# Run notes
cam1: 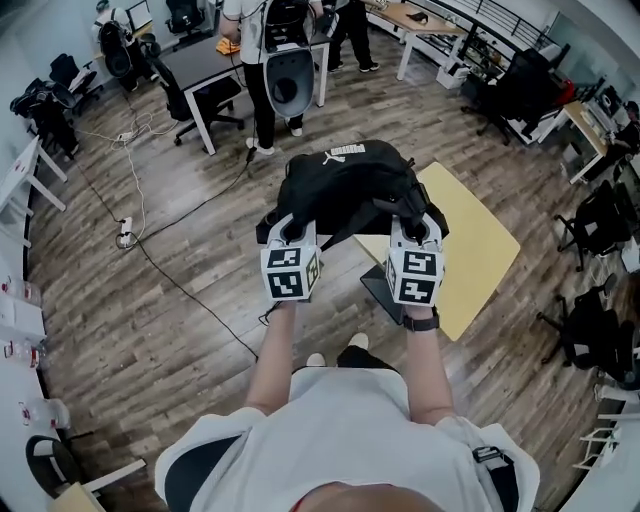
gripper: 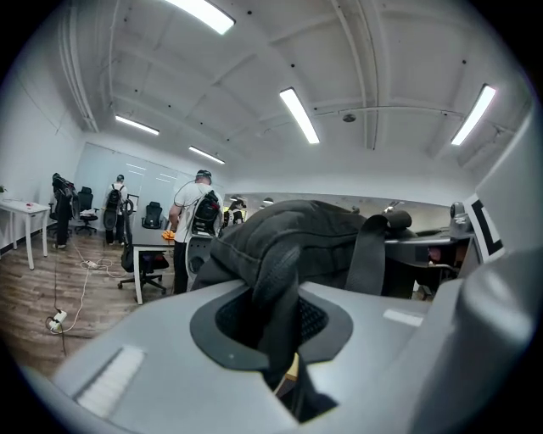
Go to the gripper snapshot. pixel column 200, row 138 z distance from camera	12 ft.
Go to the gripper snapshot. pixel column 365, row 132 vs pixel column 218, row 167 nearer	Pixel column 365, row 132.
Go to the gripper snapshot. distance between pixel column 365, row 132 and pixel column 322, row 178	5 ft.
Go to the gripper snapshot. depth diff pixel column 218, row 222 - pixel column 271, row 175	-10 ft.
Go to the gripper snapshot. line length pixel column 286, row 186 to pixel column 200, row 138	11 ft.
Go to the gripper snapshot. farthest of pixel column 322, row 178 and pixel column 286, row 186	Pixel column 286, row 186.
